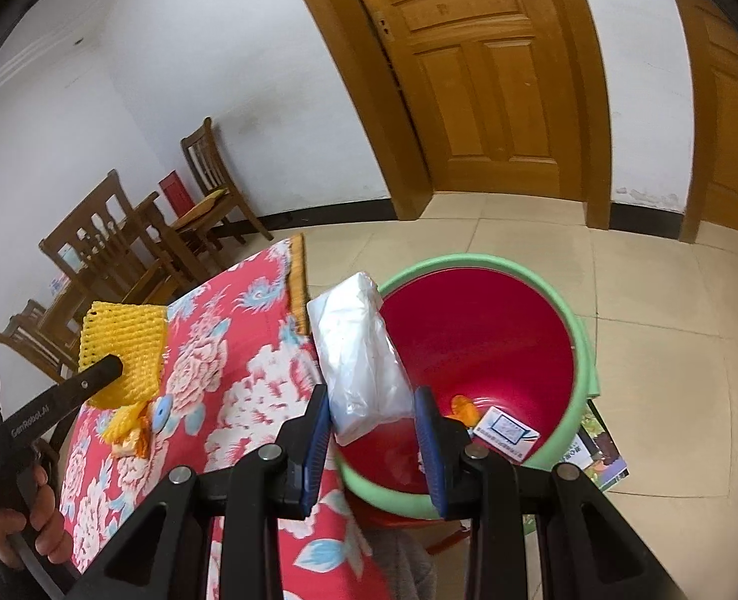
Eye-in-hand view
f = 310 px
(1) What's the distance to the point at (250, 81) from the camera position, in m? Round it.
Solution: Looks like 1.18 m.
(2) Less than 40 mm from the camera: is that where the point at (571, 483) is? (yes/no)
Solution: no
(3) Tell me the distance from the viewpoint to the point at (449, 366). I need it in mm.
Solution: Its depth is about 408 mm.
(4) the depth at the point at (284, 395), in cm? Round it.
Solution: It's roughly 24 cm from the lens.
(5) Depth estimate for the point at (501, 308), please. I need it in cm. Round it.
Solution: That's 31 cm.
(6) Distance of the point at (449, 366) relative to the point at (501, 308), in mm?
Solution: Straight line: 131 mm.
